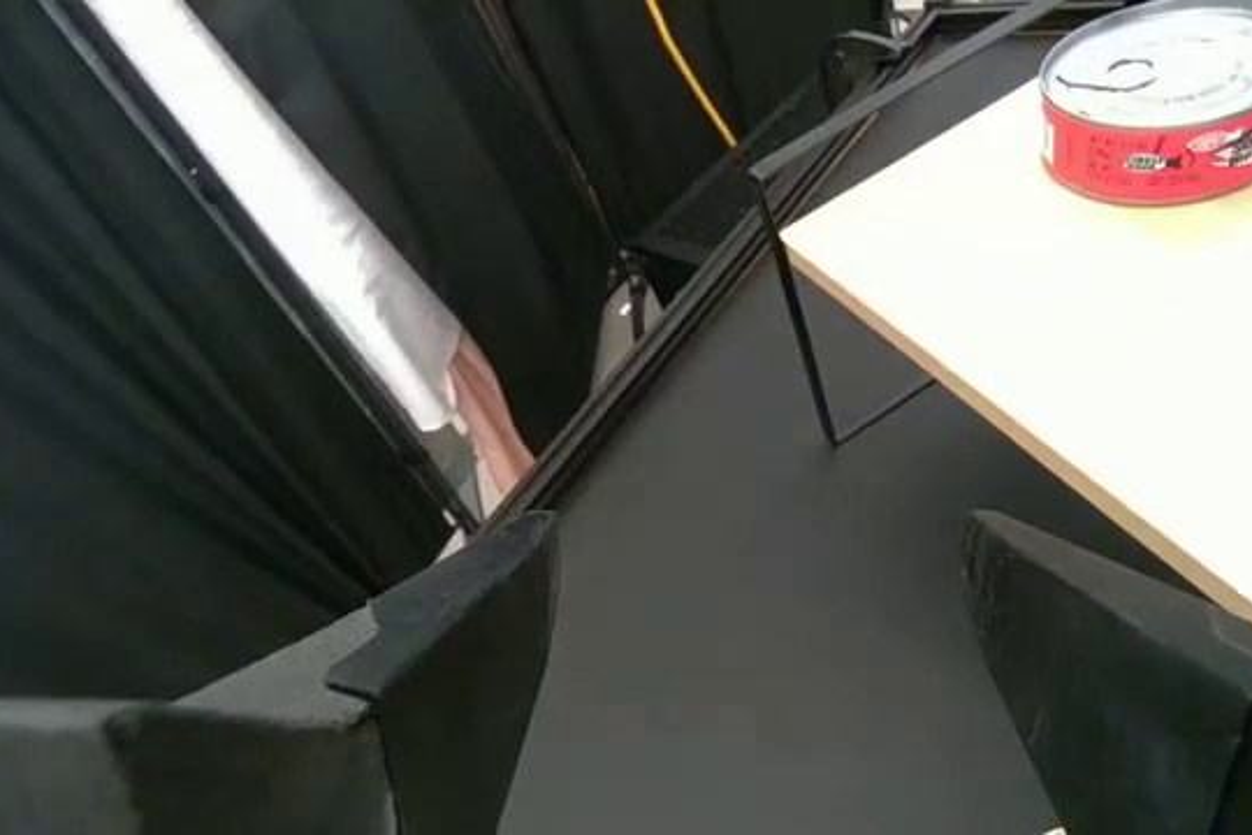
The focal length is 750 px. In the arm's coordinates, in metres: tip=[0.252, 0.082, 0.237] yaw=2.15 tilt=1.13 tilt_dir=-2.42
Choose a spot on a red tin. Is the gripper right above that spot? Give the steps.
Red tin: pixel (1181, 105)
Spot straight below the gripper: (851, 784)
Offset right in the image ≈ 0.146 m
Offset up in the image ≈ 0.192 m
Image right, in the arm's axes = (cos(yaw), sin(yaw)) = (cos(2.15), sin(2.15)) = (-0.547, 0.837)
Image up, in the arm's axes = (-sin(yaw), cos(yaw)) = (-0.837, -0.547)
Move = offset right · image right + offset up · image up = 0.146 · (-0.547, 0.837) + 0.192 · (-0.837, -0.547) = (-0.241, 0.017) m
Target = tip + move = (0.252, 0.082) + (-0.241, 0.017) = (0.011, 0.099) m
Distance to move = √((-0.241)² + 0.017²) = 0.242 m
Lined up (within 0.02 m)? 0.242 ≥ 0.02, so no
